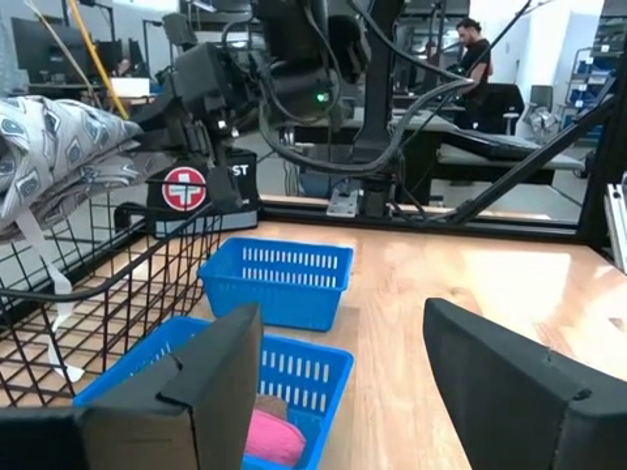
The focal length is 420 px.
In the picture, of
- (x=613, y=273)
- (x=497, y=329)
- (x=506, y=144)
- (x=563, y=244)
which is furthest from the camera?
(x=506, y=144)

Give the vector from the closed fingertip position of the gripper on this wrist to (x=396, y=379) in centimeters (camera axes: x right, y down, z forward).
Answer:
(6.4, 10.5, 25.8)

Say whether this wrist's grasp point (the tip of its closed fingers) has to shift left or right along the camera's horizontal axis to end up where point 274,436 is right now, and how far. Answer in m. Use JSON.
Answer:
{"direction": "left", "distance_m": 0.030}

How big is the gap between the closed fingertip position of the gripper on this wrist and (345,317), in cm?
35.8

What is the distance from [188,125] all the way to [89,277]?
0.271 metres

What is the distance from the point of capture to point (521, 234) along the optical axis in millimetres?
708

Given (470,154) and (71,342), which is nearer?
(71,342)

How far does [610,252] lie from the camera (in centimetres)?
65.7

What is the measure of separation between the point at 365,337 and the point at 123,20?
426.6 centimetres

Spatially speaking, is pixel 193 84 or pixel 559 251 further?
pixel 559 251

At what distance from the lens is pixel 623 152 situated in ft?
2.116

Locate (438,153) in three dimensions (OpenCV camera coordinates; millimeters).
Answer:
(316, -207, 1084)

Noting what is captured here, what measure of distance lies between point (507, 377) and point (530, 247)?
0.684 meters

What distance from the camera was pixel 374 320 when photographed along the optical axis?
1.497 ft

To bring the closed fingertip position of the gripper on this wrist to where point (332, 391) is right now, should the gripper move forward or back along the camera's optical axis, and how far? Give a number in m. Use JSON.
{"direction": "forward", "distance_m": 0.198}

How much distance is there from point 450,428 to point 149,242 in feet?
1.632

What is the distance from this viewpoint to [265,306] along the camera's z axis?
42.1 centimetres

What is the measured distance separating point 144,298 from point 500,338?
46.5cm

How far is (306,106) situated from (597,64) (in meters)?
4.476

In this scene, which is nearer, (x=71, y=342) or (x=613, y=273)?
(x=71, y=342)

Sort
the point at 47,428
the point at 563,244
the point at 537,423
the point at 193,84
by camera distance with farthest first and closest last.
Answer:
1. the point at 563,244
2. the point at 193,84
3. the point at 537,423
4. the point at 47,428

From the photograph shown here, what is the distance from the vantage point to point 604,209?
67.2 cm

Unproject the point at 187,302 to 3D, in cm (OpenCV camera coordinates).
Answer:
(-14.3, 7.6, 47.5)

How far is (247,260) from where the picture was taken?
0.512 meters

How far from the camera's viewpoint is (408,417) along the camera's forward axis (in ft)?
1.073

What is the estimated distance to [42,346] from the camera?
0.385 m

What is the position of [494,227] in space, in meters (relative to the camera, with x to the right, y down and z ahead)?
(0.303, -0.012, 0.715)
